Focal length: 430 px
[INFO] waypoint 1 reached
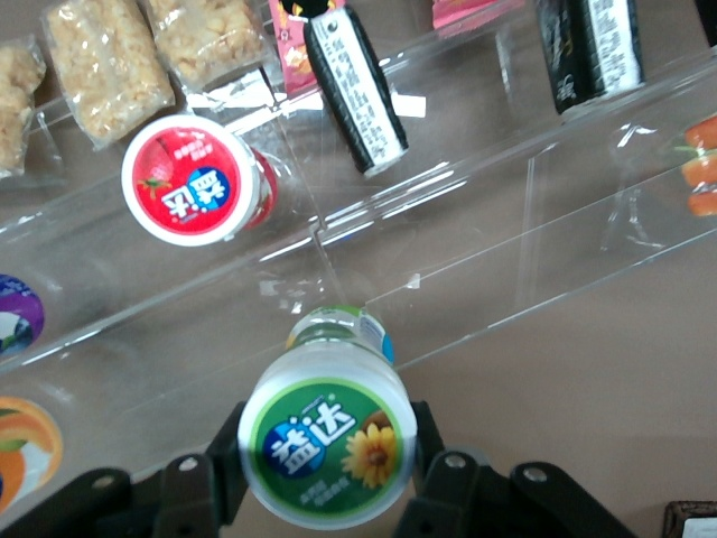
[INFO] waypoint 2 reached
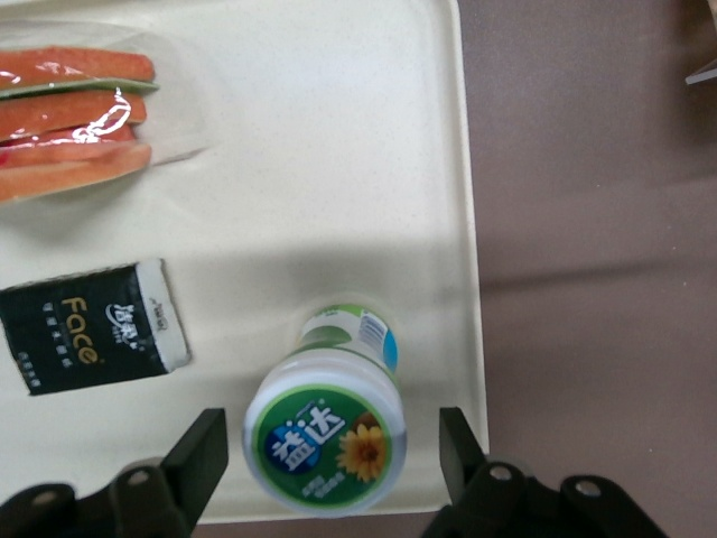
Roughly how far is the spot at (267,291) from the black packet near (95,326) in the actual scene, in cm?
The distance is about 7.8 centimetres.

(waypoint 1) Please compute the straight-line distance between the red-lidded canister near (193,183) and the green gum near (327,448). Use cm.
About 12.0 centimetres apart.

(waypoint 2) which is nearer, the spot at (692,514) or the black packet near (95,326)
The black packet near (95,326) is nearer.

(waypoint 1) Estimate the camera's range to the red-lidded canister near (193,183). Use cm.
Roughly 18.0 centimetres.

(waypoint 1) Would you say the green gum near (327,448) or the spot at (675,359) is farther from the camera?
The spot at (675,359) is further.

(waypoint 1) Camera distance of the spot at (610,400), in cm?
The depth is 37.6 centimetres.

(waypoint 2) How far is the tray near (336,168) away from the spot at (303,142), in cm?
1.9 centimetres

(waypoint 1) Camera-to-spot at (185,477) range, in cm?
Somewhere near 10.1 centimetres.

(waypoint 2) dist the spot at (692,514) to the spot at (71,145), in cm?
~34.4 centimetres

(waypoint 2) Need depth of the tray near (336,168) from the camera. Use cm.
The depth is 20.1 centimetres.

